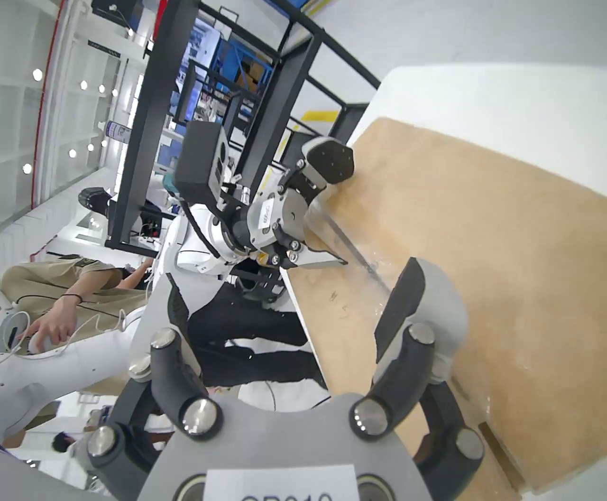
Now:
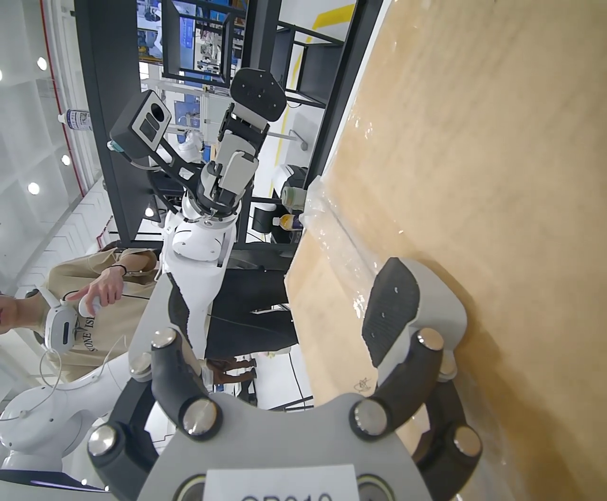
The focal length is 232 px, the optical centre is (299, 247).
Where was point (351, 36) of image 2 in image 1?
[333, 132]
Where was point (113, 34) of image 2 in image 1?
[166, 83]
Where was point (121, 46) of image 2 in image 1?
[167, 93]
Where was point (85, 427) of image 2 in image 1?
[34, 411]
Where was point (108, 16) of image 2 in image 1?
[169, 70]
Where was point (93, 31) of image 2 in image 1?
[159, 78]
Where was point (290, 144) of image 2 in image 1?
hidden
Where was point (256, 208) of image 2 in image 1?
hidden
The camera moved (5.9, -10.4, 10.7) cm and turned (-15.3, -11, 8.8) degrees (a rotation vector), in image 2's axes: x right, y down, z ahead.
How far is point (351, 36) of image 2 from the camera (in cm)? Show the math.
Same point in image 1: (333, 132)
Lens distortion: too large to triangulate
Depth by eye ≈ 76.5 cm
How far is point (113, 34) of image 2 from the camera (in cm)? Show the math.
Same point in image 1: (166, 83)
Lens distortion: too large to triangulate
Depth by eye ≈ 43.3 cm
